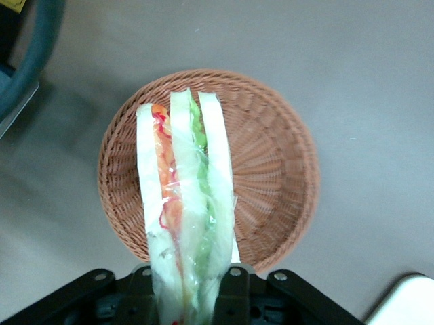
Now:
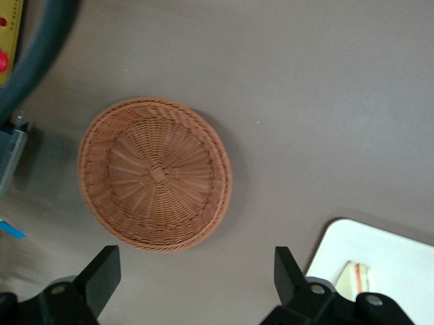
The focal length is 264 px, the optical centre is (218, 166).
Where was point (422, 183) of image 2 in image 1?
out of view
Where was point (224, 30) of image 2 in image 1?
[345, 12]
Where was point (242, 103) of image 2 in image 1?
[340, 111]
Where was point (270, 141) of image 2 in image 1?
[360, 166]
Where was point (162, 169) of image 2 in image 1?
hidden
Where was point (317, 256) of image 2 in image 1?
[376, 314]
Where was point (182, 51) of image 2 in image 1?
[282, 25]
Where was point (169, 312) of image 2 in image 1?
out of view
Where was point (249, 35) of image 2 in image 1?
[375, 26]
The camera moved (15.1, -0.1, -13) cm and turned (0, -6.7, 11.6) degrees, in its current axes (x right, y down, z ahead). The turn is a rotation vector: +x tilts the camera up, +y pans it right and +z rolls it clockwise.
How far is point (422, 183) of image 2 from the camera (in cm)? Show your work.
Same point in image 1: out of view, so can't triangulate
Depth: about 46.6 cm
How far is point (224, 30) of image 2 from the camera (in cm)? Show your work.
Same point in image 1: (345, 12)
Lens distortion: small
Without the rotation = (345, 12) rotated by (0, 6.7, -11.6) degrees = (349, -24)
Disparity in x = 349 - 224 = 125 px
Pixels from centre = 349 - 218 = 131 px
Depth = (focal length * move right - pixels from centre * move ahead) / disparity = (264 * 15.1 - 131 * (-13)) / 125 = (3986.4 - (-1703)) / 125 = 5689.4 / 125 = 45.5 cm
